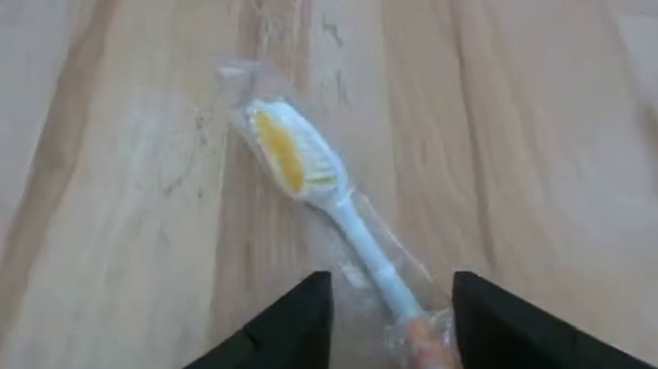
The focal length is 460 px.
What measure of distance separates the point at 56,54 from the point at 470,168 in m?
0.11

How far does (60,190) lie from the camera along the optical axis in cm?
11.1

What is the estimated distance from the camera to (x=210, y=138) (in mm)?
114

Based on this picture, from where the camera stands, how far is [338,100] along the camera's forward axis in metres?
0.13

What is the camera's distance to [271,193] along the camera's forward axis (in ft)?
0.36

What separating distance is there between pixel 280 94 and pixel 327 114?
0.52 inches

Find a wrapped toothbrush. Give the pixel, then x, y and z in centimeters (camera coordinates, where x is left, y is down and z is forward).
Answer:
(341, 217), at (-0.3, 0.8, 10.8)

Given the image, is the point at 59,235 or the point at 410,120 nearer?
the point at 59,235

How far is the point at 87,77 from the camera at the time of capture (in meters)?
0.12

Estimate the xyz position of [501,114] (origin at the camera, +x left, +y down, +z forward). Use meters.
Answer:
(-0.050, -0.020, 0.133)

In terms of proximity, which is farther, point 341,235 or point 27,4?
point 27,4

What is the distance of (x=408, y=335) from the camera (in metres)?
0.10

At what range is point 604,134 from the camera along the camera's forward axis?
0.14m

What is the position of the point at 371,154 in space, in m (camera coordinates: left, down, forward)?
(-0.011, -0.008, 0.120)

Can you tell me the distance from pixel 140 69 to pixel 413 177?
0.258 feet

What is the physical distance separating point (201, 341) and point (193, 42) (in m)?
0.08

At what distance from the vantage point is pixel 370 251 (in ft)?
0.35
